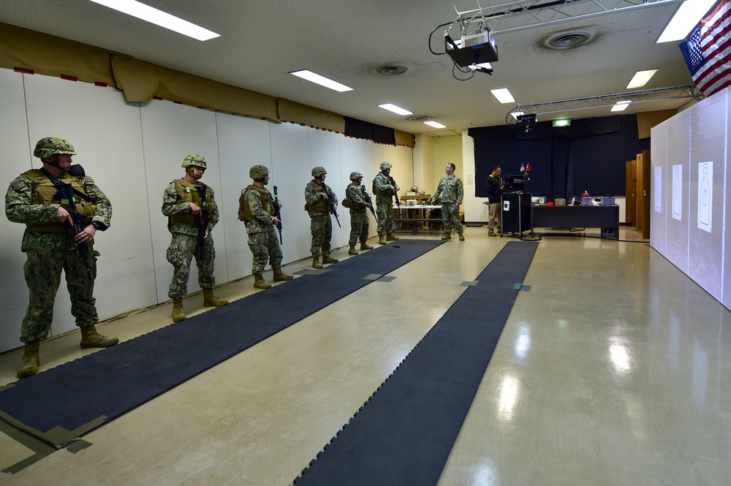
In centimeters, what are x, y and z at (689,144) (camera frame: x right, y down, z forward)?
(398, -121, 494)

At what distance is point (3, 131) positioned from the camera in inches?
138

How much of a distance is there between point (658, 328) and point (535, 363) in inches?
55.8

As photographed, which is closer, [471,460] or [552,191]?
[471,460]

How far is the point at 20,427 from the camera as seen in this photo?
2.36 meters

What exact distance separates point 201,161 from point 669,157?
21.2ft

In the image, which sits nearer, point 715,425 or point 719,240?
point 715,425

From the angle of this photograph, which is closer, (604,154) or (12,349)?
(12,349)

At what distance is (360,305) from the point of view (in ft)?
14.7

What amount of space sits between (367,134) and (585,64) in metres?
5.20

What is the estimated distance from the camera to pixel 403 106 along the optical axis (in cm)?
809

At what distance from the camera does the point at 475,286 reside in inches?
199

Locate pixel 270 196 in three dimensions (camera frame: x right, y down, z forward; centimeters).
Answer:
(-133, -64, 559)

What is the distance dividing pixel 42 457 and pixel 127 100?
12.3 ft

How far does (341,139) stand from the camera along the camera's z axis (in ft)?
29.0

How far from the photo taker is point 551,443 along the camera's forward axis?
2004mm

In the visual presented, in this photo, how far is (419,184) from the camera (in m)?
12.7

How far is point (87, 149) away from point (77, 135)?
6.1 inches

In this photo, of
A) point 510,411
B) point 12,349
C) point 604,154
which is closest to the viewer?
point 510,411

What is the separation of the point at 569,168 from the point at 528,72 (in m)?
6.04

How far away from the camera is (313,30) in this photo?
407 centimetres

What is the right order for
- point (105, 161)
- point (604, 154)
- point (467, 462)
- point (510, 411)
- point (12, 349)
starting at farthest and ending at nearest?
point (604, 154), point (105, 161), point (12, 349), point (510, 411), point (467, 462)

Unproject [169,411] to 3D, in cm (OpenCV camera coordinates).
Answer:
(-122, 104, 250)
